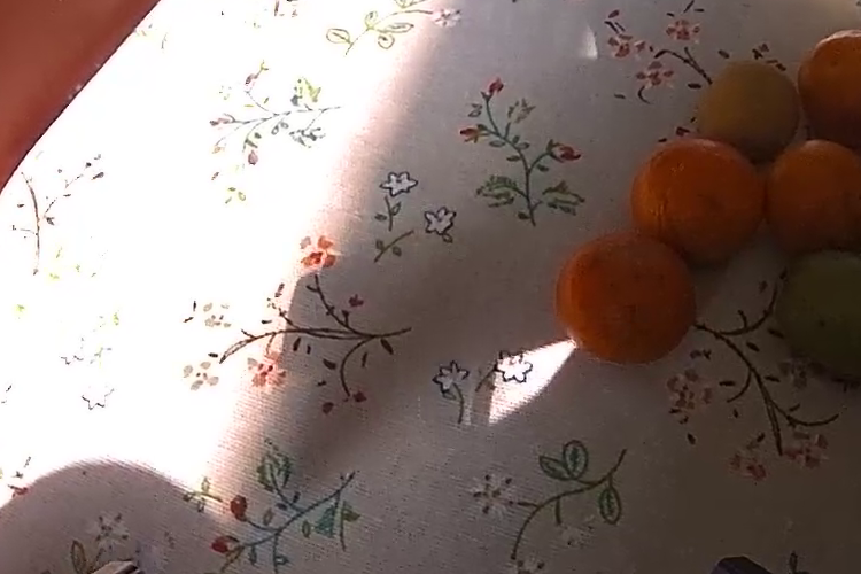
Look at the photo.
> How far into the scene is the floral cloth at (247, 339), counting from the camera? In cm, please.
22.2 cm
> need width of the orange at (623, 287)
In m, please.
0.032 m
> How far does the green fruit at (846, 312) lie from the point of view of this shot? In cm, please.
17.7 cm
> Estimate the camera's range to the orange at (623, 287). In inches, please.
7.3 in
